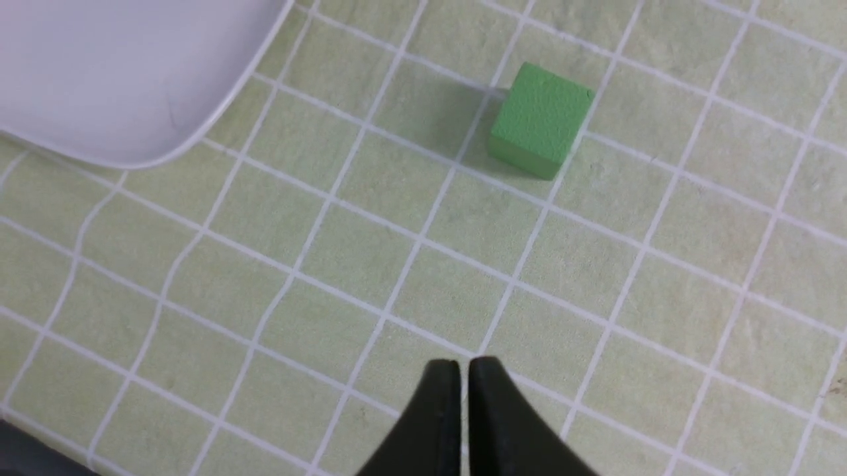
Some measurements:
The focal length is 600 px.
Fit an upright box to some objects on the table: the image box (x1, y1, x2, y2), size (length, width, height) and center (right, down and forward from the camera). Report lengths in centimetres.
- green cube: [488, 63, 595, 180]; [3.9, 3.4, 3.6]; [5.3, -5.0, 27.9] cm

